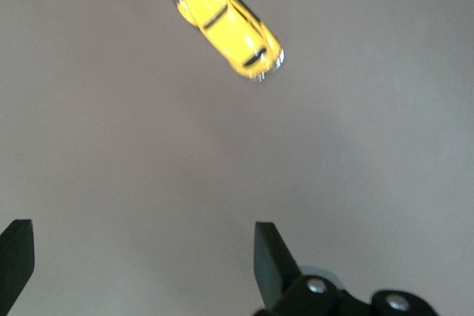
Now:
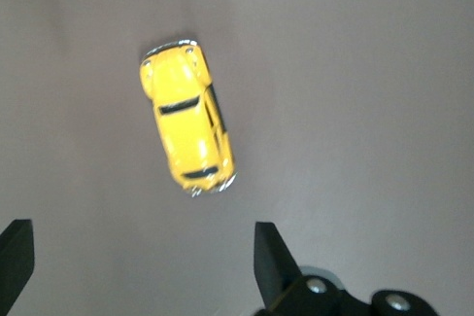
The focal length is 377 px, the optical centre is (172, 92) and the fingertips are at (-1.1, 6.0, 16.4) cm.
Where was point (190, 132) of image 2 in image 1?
[233, 33]
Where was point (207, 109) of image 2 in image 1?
[237, 10]
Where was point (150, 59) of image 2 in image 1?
out of view
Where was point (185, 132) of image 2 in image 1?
[230, 35]
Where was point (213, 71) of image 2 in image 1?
out of view
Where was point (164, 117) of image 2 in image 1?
[209, 31]
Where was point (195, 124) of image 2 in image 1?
[235, 25]
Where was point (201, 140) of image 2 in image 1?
[245, 35]
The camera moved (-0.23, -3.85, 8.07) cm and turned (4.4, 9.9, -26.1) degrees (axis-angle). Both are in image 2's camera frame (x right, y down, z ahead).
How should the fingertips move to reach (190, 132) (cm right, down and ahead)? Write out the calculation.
Match in image 1: (233, 33)
Lens distortion: small
With the camera's turn undone = (233, 33) rotated by (-4.4, -9.9, 26.1) degrees = (182, 80)
Shift in y = 80 - 132 = -52 px
Pixels from centre = 80 - 92 = -12 px
Depth = (focal length · move down - pixels from centre · move ahead) / shift = (377 · (-3.85) - (-12) · 8.07) / (-52) = (-1451.45 - (-96.84)) / (-52) = -1354.61 / (-52) = 26.1 cm
Right of the camera = (x - centre x) · depth / focal length = (190 - 172) · 26.1 / 377 = 1.2 cm
Down from the camera = (y - centre y) · depth / focal length = (132 - 92) · 26.1 / 377 = 2.8 cm
From the fingertips = (right, down, depth) - fingertips = (1.2, 2.8, 26.1) - (-1.1, 6.0, 16.4) = (2.3, -3.2, 9.7) cm
Is that point where the fingertips would close? no
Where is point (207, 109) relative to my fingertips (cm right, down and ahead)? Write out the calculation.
Match in image 1: (237, 10)
Lens distortion: small
With the camera's turn undone = (237, 10) rotated by (-4.4, -9.9, 26.1) degrees = (195, 62)
Shift in y = 62 - 109 = -47 px
Pixels from centre = 62 - 92 = -30 px
Depth = (focal length · move down - pixels from centre · move ahead) / shift = (377 · (-3.85) - (-30) · 8.07) / (-47) = (-1451.45 - (-242.1)) / (-47) = -1209.35 / (-47) = 25.7 cm
Right of the camera = (x - centre x) · depth / focal length = (207 - 172) · 25.7 / 377 = 2.4 cm
Down from the camera = (y - centre y) · depth / focal length = (109 - 92) · 25.7 / 377 = 1.2 cm
From the fingertips = (right, down, depth) - fingertips = (2.4, 1.2, 25.7) - (-1.1, 6.0, 16.4) = (3.5, -4.8, 9.3) cm
Is that point where the fingertips would close? no
